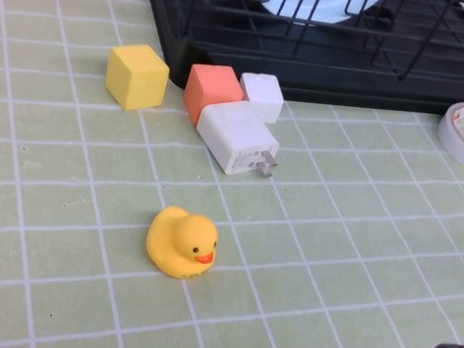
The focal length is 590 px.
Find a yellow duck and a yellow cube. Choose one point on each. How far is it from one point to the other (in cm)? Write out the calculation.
Yellow duck: at (181, 237), depth ~ 36.8 cm
Yellow cube: at (137, 77), depth ~ 45.6 cm
Difference across the image ~ 13.0 cm
Depth difference = 45.6 - 36.8 = 8.8 cm
Total distance = sqrt(difference across the image**2 + depth difference**2) = sqrt(13.0**2 + 8.8**2) = 15.7 cm
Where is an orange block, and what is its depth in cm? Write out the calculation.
Position in the image: (211, 85)
Edge pixels: (184, 100), (235, 75)
Size in pixels = sqrt((235 - 184)**2 + (100 - 75)**2) = 57 px
True size ~ 4.6 cm
Distance = focal length * true size / size in pixels = 590 * 4.6 / 57 = 47.6 cm
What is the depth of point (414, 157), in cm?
55.6
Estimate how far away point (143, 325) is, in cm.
35.8
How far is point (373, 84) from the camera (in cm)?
56.8
